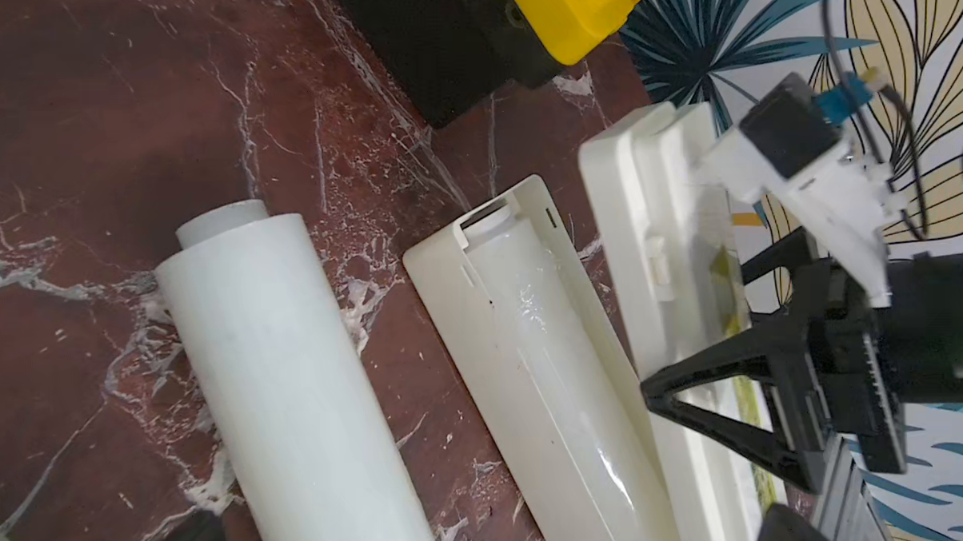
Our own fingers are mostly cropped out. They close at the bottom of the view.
1. How far must I translate sideways so my jaws align with the roll at x=248, y=294? Give it in cm. No need to be exact.
Should be 10 cm left.
2. Suppose you drive the end effector forward by 7.4 cm. Would you still come up short of the roll at x=248, y=294? Reply YES or NO.
YES
